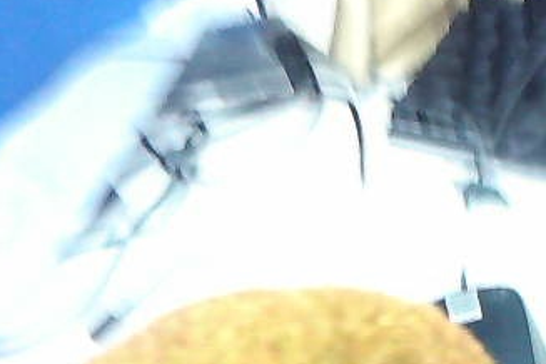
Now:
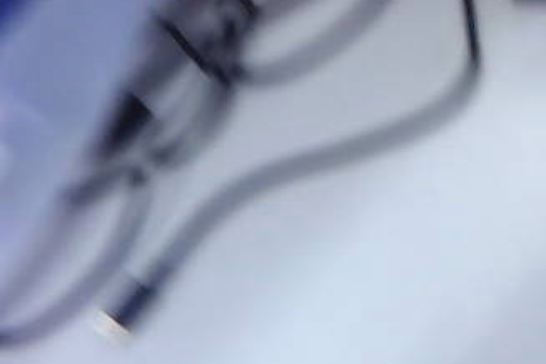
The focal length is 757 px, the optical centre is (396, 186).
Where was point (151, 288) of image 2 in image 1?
[118, 317]
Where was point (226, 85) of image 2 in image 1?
[182, 182]
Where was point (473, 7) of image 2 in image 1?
[364, 151]
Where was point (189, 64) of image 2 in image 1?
[155, 165]
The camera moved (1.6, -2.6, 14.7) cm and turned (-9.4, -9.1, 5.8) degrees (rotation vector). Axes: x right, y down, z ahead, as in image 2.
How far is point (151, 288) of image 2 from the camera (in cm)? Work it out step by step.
Same point in image 1: (118, 317)
Lens distortion: small
With the camera's turn undone = (118, 317) rotated by (9.4, 9.1, -5.8) degrees = (259, 208)
Shift in x = 259 − 151 = 108 px
Pixels from centre = 259 − 396 = -137 px
Depth = (focal length × move right − pixels from centre × move ahead) / shift = (757 × 1.6 − (-137) × 14.7) / 108 = (1211.2 − (-2013.9)) / 108 = 3225.1 / 108 = 29.9 cm
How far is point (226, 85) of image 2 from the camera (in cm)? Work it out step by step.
Same point in image 1: (182, 182)
Lens distortion: small
With the camera's turn undone = (182, 182) rotated by (9.4, 9.1, -5.8) degrees = (300, 74)
Shift in x = 300 − 226 = 74 px
Pixels from centre = 300 − 396 = -96 px
Depth = (focal length × move right − pixels from centre × move ahead) / shift = (757 × 1.6 − (-96) × 14.7) / 74 = (1211.2 − (-1411.2)) / 74 = 2622.4 / 74 = 35.4 cm
